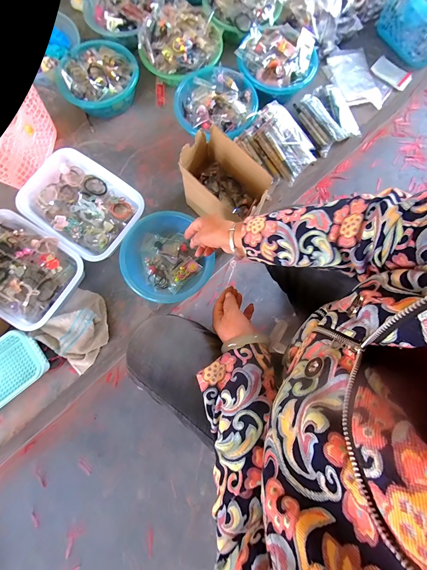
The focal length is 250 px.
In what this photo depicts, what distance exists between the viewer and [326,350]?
0.252m

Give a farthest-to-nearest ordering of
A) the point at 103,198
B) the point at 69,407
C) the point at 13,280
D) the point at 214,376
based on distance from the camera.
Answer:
the point at 69,407, the point at 103,198, the point at 13,280, the point at 214,376

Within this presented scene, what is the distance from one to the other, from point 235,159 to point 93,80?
0.478 metres

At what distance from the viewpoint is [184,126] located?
0.687 meters

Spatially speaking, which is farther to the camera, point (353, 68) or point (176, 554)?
point (353, 68)

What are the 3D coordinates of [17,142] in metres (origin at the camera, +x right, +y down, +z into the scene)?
(-0.489, -0.355, 0.626)

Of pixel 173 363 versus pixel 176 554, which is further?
pixel 176 554

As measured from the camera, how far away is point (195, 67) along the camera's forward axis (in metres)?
0.716

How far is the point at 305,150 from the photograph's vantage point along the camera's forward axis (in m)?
0.650

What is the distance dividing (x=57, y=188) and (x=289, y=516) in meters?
0.790

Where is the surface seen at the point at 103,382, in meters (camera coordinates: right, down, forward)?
(-0.342, 0.301, 0.780)

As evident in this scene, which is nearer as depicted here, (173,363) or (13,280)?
(173,363)

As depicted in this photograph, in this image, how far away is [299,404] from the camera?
0.770 ft

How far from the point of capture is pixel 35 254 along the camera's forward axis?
1.958 feet

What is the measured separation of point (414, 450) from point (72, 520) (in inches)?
38.72

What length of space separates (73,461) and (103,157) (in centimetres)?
91.7

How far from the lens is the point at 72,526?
2.366ft

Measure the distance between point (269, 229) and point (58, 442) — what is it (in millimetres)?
881

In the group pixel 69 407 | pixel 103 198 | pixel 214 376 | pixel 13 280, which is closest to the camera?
pixel 214 376

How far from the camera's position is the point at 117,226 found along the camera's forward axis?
2.141ft

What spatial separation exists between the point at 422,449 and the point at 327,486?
8.7cm

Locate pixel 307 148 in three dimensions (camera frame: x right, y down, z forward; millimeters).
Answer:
(248, -359, 663)

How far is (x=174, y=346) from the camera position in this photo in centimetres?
36.8
